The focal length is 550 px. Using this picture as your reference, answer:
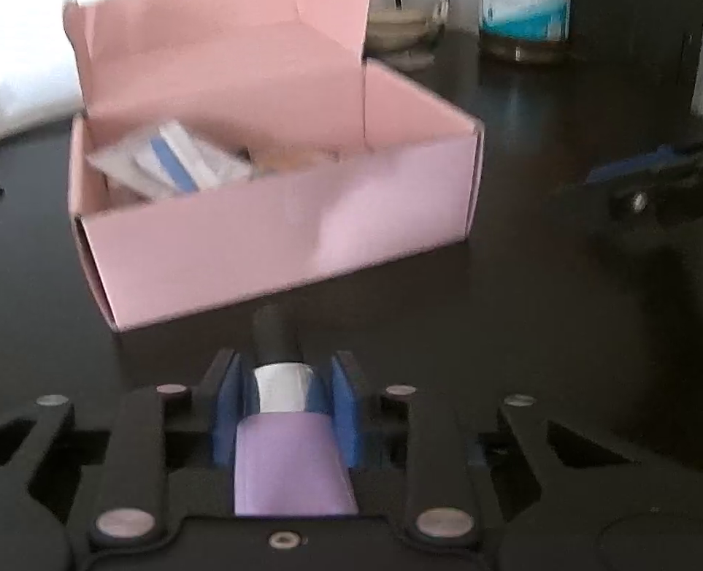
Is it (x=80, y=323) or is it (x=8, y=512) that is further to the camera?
(x=80, y=323)

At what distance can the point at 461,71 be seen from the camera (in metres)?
0.484

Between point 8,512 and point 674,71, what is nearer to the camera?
point 8,512

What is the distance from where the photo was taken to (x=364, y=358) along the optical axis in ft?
0.680

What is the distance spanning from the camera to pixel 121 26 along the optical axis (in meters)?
0.344

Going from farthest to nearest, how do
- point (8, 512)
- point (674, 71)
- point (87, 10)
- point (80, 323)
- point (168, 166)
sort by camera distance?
point (674, 71) → point (87, 10) → point (168, 166) → point (80, 323) → point (8, 512)

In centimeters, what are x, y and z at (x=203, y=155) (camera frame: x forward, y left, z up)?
(26.5, 7.5, 6.6)

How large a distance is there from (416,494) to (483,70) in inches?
19.60

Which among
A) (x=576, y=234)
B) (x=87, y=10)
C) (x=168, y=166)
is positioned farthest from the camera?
(x=87, y=10)

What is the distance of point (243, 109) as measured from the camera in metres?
0.297

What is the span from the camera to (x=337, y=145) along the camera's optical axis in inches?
13.15

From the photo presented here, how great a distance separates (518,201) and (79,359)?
239mm

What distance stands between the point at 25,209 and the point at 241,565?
319mm

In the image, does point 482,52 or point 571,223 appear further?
point 482,52

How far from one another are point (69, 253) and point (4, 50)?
0.276 metres

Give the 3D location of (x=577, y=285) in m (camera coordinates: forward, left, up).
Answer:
(0.238, -0.105, -0.002)

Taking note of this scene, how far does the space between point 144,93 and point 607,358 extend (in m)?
0.272

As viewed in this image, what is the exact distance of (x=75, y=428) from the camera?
3.30 inches

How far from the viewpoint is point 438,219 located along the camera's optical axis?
0.252 metres

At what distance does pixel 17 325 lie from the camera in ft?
0.705

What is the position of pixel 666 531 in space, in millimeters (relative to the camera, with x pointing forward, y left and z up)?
(56, -41, -32)

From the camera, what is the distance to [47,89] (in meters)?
0.424
